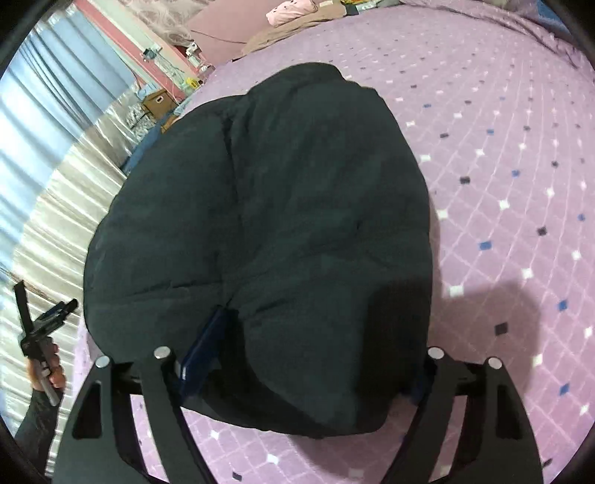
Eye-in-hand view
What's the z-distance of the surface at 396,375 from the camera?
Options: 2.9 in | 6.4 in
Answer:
2.9 in
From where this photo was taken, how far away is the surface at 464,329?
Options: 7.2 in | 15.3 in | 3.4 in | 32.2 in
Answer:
3.4 in
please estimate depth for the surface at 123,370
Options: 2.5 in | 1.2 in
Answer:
2.5 in
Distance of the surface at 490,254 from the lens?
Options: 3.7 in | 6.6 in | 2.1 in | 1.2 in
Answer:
3.7 in
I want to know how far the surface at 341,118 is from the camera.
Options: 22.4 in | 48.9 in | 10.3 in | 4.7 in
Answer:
4.7 in
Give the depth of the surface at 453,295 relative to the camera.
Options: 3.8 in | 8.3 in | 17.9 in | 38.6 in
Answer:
3.8 in
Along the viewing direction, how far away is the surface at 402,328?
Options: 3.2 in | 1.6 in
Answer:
3.2 in
